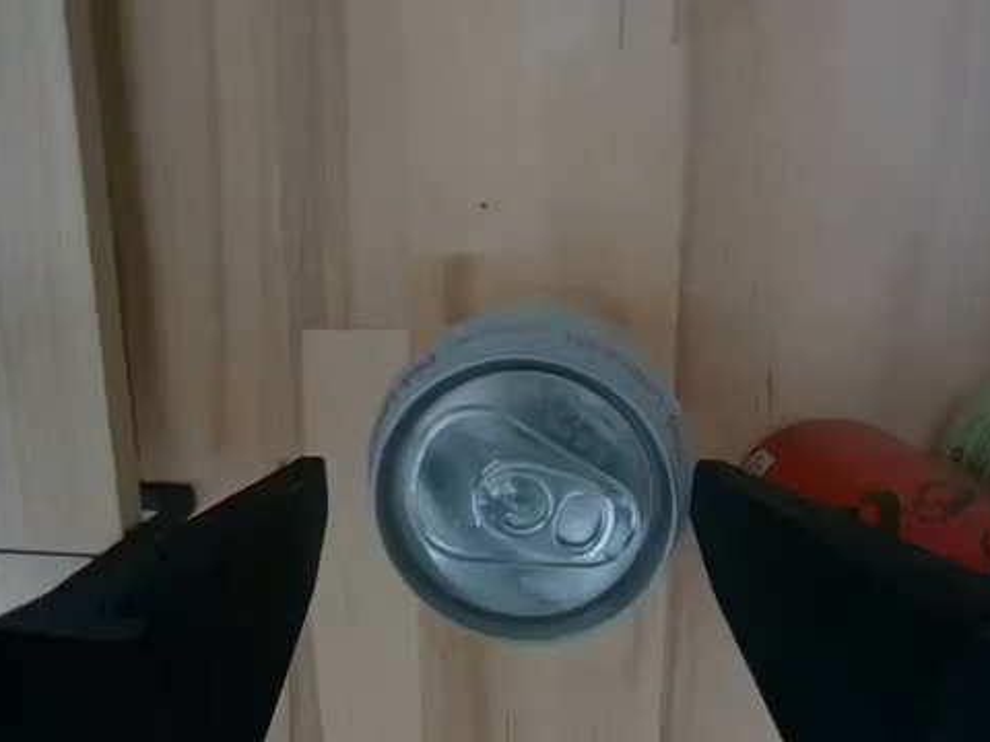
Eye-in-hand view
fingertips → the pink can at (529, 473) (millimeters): 10
